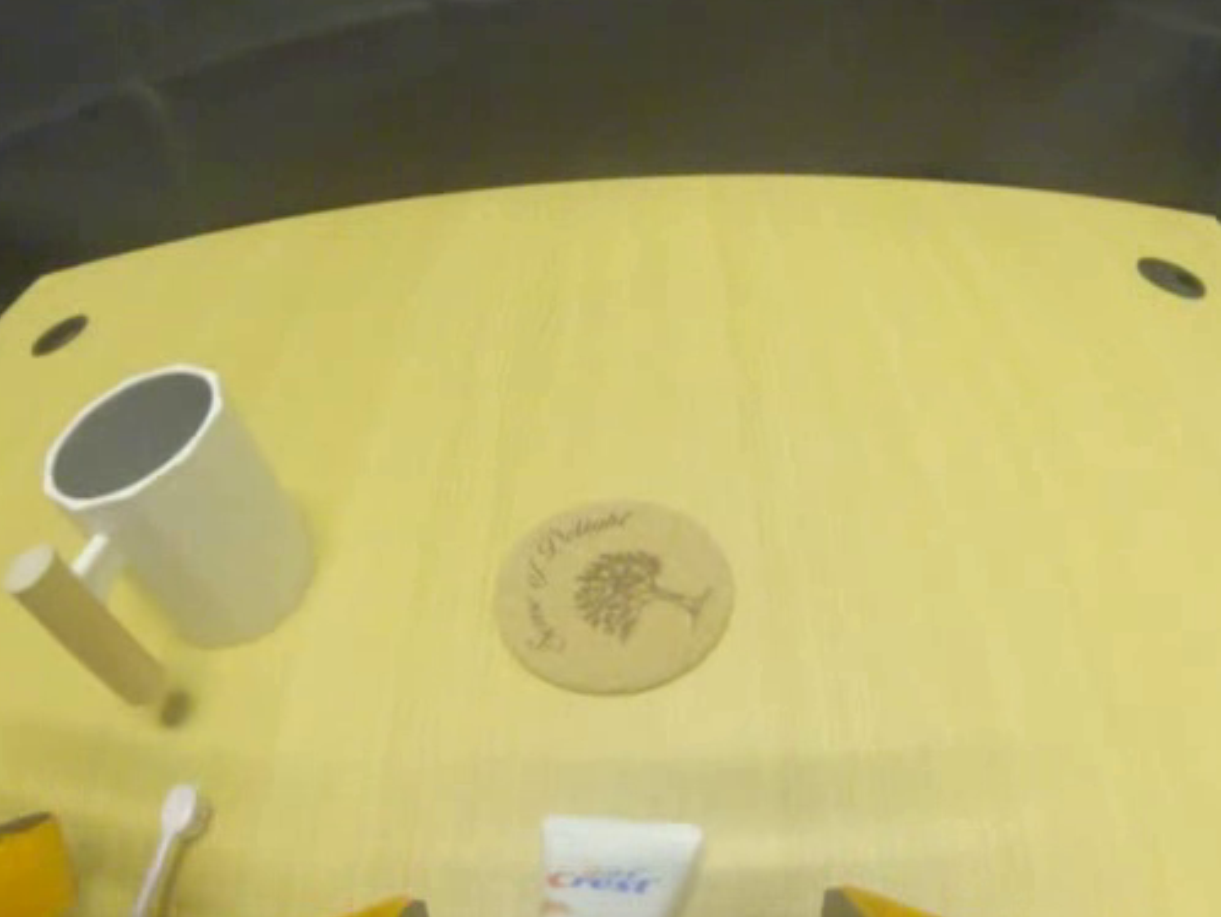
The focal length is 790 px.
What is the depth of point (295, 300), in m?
0.490
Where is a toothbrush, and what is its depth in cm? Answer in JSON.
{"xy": [187, 807], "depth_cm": 23.1}
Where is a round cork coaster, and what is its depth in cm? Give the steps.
Pixel: (611, 579)
Opposite edges: (496, 597), (731, 597)
Span in the image = 731 - 496 = 235 px
Actual span ≈ 9.0 cm
Distance = focal length × actual span / span in the image = 790 × 9.0 / 235 = 30.3 cm
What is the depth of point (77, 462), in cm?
24.2
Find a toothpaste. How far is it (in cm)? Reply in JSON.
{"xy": [611, 861], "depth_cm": 20.7}
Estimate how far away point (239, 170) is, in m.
0.582
